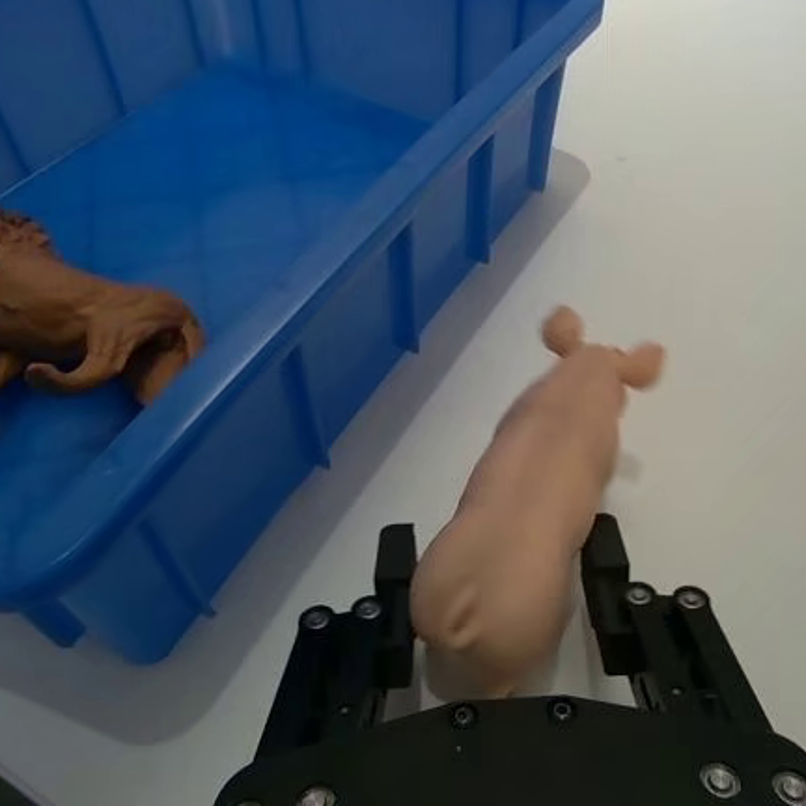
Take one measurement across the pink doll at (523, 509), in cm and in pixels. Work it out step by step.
True size ≈ 2.9 cm
Edges: (465, 487), (588, 533)
Size in the image = √((588 − 465)² + (533 − 487)²) = 131 px
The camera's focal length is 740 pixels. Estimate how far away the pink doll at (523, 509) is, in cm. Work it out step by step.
Distance from the camera = focal length × true size ÷ size in the image = 740 × 2.9 ÷ 131 = 16.4 cm
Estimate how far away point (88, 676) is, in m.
0.16
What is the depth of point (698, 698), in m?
0.12
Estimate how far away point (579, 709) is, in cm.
11.0
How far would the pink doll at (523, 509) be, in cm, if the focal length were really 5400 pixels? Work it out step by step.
Distance from the camera = focal length × true size ÷ size in the image = 5400 × 2.9 ÷ 131 = 119.5 cm
